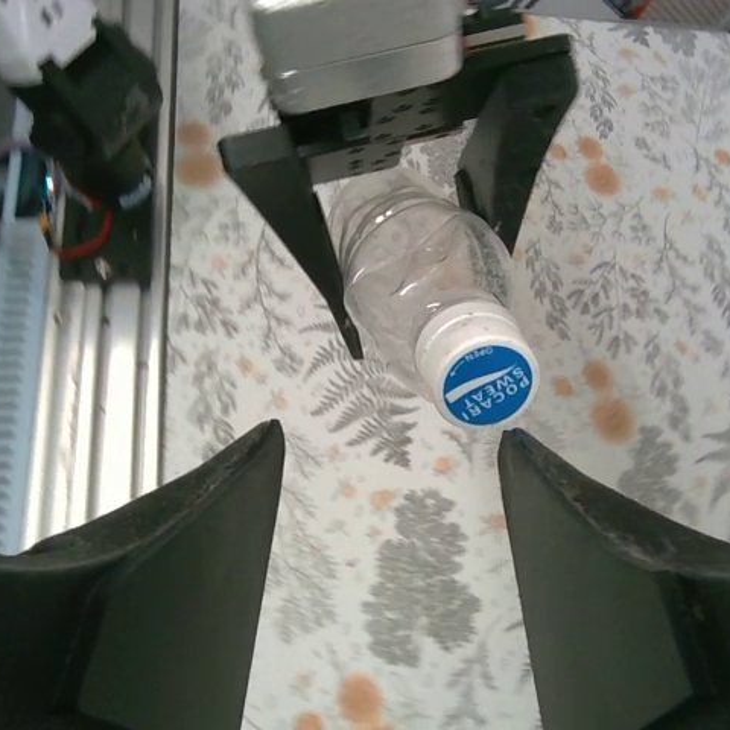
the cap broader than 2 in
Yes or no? No
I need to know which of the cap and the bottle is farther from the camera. The bottle
